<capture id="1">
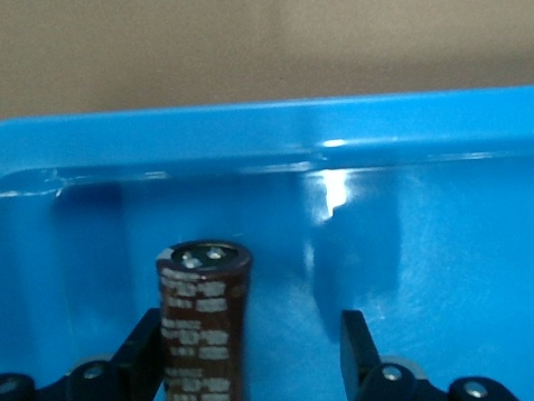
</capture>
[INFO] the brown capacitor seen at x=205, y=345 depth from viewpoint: 12.9 cm
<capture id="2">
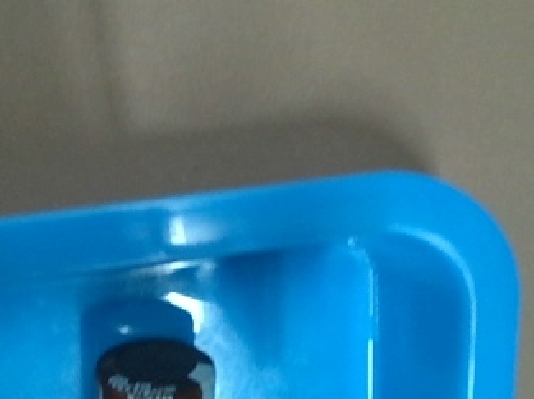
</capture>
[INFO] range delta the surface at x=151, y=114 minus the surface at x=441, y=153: -2.6 cm
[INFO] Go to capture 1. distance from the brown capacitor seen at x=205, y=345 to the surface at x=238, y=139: 6.1 cm
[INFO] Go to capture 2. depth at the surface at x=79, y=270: 12.8 cm
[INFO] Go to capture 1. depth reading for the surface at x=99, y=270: 15.4 cm
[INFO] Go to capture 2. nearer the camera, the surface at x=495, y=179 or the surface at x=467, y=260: the surface at x=467, y=260
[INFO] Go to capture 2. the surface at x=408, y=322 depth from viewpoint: 17.5 cm
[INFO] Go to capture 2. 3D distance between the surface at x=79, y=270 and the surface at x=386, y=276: 8.6 cm
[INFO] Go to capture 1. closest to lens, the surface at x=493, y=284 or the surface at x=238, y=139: the surface at x=238, y=139
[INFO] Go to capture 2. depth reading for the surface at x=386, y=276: 17.7 cm
